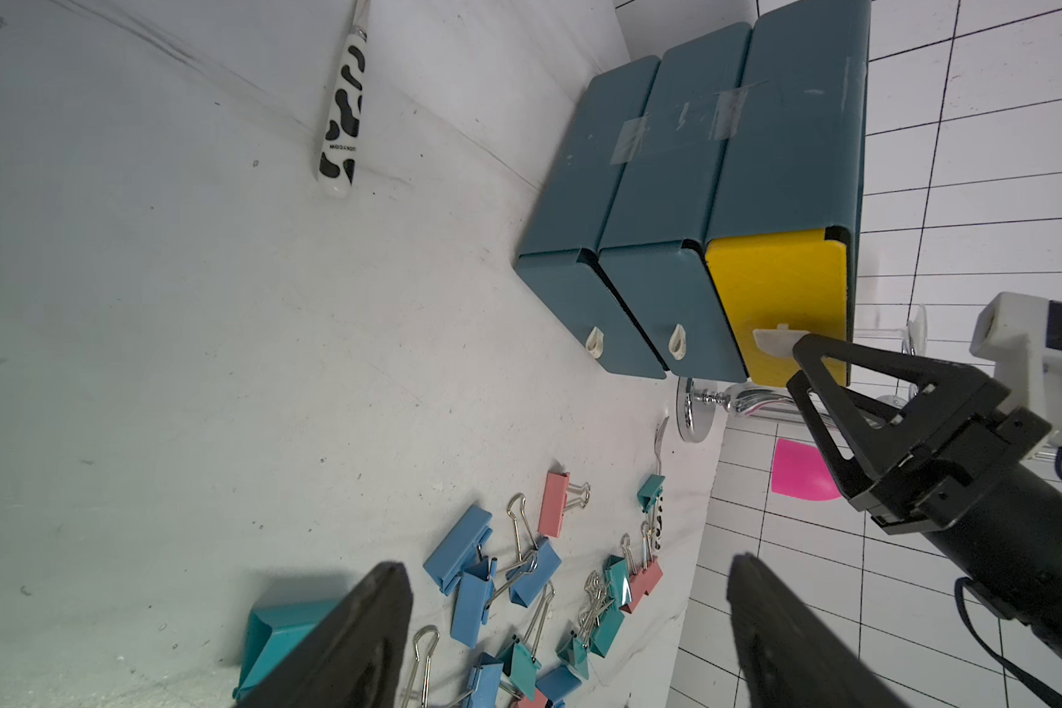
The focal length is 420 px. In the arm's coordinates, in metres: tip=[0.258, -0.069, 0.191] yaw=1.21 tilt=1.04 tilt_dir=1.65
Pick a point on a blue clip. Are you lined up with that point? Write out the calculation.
Blue clip: at (456, 555)
Spot straight below the gripper: (237, 438)
Offset right in the picture ≈ 0.111 m
Offset up in the picture ≈ -0.102 m
Picture right, in the arm's axes = (cos(yaw), sin(yaw)) = (cos(1.21), sin(1.21)) = (0.353, 0.936)
Picture up, in the arm's axes = (-sin(yaw), cos(yaw)) = (-0.936, 0.353)
Move = offset right × picture right + offset up × picture up = 0.111 × (0.353, 0.936) + (-0.102) × (-0.936, 0.353) = (0.135, 0.068) m
Goal = tip + move = (0.258, -0.069) + (0.135, 0.068) = (0.393, -0.001) m
Distance to move = √(0.135² + 0.068²) = 0.151 m
Lined up (within 0.02 m)? 0.151 ≥ 0.02, so no
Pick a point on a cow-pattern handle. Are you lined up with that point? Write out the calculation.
Cow-pattern handle: at (337, 159)
Spot straight below the gripper: (237, 438)
Offset right in the picture ≈ 0.044 m
Offset up in the picture ≈ 0.126 m
Picture right, in the arm's axes = (cos(yaw), sin(yaw)) = (cos(1.21), sin(1.21)) = (0.353, 0.936)
Picture up, in the arm's axes = (-sin(yaw), cos(yaw)) = (-0.936, 0.353)
Move = offset right × picture right + offset up × picture up = 0.044 × (0.353, 0.936) + 0.126 × (-0.936, 0.353) = (-0.102, 0.086) m
Goal = tip + move = (0.258, -0.069) + (-0.102, 0.086) = (0.156, 0.017) m
Distance to move = √((-0.102)² + 0.086²) = 0.133 m
Lined up (within 0.02 m)? 0.133 ≥ 0.02, so no
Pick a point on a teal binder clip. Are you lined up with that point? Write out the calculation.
Teal binder clip: at (279, 626)
Spot straight below the gripper: (237, 438)
Offset right in the picture ≈ 0.003 m
Offset up in the picture ≈ -0.079 m
Picture right, in the arm's axes = (cos(yaw), sin(yaw)) = (cos(1.21), sin(1.21)) = (0.353, 0.936)
Picture up, in the arm's axes = (-sin(yaw), cos(yaw)) = (-0.936, 0.353)
Move = offset right × picture right + offset up × picture up = 0.003 × (0.353, 0.936) + (-0.079) × (-0.936, 0.353) = (0.075, -0.025) m
Goal = tip + move = (0.258, -0.069) + (0.075, -0.025) = (0.333, -0.094) m
Distance to move = √(0.075² + (-0.025)²) = 0.079 m
Lined up (within 0.02 m)? 0.079 ≥ 0.02, so no
